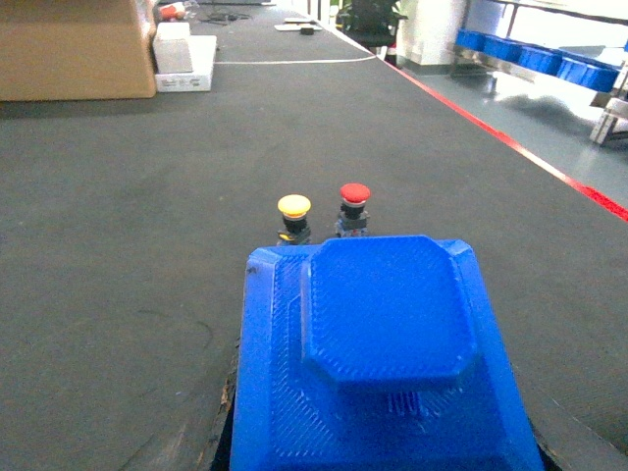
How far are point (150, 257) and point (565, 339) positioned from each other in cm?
51.1

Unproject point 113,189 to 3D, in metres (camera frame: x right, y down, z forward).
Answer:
(-0.350, -0.094, 0.660)

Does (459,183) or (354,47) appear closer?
(459,183)

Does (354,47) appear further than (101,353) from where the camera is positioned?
Yes

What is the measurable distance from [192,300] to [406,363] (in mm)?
436

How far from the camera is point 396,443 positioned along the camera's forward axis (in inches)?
2.46

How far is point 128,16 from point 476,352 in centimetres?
111.8

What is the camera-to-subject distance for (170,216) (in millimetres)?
602

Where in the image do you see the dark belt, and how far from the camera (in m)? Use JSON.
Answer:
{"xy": [148, 246], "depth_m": 0.542}

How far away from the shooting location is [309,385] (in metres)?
0.063

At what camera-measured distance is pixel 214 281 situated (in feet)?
1.605

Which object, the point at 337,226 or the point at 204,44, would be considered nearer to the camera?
the point at 337,226

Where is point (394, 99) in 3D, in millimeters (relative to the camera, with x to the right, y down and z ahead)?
(202, -409, 1103)

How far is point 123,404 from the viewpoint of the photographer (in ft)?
1.172

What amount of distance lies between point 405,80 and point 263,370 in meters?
1.336

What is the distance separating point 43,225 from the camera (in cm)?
57.4

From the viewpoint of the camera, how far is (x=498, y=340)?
7.3 cm

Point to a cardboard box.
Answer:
(69, 50)

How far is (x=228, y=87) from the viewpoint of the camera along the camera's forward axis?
113.0 centimetres
